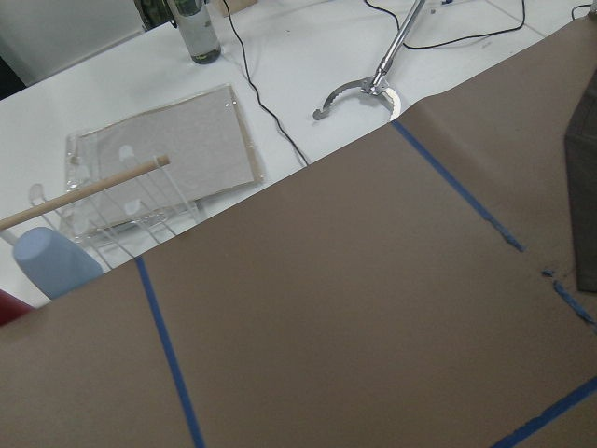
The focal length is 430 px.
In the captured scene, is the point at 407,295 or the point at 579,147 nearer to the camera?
the point at 407,295

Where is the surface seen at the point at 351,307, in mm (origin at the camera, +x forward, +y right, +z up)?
(470, 56, -88)

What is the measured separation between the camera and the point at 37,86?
85.8cm

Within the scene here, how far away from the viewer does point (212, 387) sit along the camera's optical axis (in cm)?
43.6

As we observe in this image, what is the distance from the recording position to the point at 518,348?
434 mm

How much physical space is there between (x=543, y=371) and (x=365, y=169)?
30.0cm

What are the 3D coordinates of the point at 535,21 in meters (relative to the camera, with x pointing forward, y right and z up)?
(0.863, 0.473, 0.411)

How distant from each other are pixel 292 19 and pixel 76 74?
1.497 feet

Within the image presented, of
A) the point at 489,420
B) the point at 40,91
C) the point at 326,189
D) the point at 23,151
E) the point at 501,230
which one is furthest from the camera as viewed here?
the point at 40,91

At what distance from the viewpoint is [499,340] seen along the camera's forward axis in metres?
0.439

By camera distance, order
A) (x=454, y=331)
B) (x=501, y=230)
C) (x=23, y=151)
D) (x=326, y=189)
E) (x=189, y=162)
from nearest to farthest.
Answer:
1. (x=454, y=331)
2. (x=501, y=230)
3. (x=326, y=189)
4. (x=189, y=162)
5. (x=23, y=151)

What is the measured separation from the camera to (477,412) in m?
0.406

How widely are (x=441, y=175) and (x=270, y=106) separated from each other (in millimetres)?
363

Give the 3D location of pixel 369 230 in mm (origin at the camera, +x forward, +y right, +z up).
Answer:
(518, 85, -4)

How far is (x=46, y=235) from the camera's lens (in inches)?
19.61

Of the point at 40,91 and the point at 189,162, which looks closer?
the point at 189,162

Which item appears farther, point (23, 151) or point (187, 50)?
point (187, 50)

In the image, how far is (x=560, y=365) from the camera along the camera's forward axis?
42.3 centimetres

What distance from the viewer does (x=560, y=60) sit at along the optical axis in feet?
2.115

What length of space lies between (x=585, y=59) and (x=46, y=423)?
83.7cm

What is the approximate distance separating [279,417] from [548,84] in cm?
57.9

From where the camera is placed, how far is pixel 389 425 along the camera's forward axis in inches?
15.99

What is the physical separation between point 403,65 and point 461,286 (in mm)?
507
